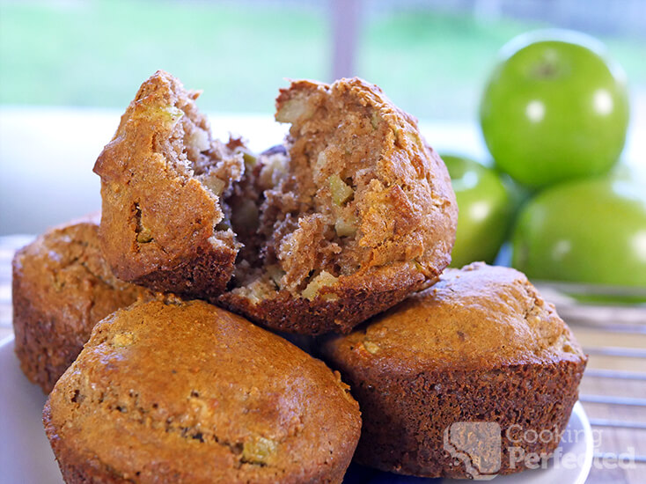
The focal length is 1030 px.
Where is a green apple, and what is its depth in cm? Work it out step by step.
Location: (554, 107)
Opposite edges: (538, 187), (571, 32)
Size in the image = sqrt((571 - 538)**2 + (187 - 32)**2) = 158 px
Actual size ~ 6.8 cm
Distance = focal length * actual size / size in the image = 1030 * 6.8 / 158 = 44.3 cm
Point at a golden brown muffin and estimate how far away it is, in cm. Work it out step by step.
Location: (460, 373)
Opposite edges: (357, 399), (576, 344)
Size in the image = sqrt((576 - 357)**2 + (399 - 344)**2) = 226 px
Actual size ~ 6.1 cm
Distance = focal length * actual size / size in the image = 1030 * 6.1 / 226 = 27.8 cm
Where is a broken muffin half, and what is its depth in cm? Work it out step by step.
Location: (339, 212)
Opposite edges: (286, 330), (388, 99)
Size in the image = sqrt((388 - 286)**2 + (330 - 99)**2) = 253 px
Actual size ~ 6.7 cm
Distance = focal length * actual size / size in the image = 1030 * 6.7 / 253 = 27.3 cm
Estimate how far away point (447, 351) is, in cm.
27.2
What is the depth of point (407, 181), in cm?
26.6
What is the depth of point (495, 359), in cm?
27.2
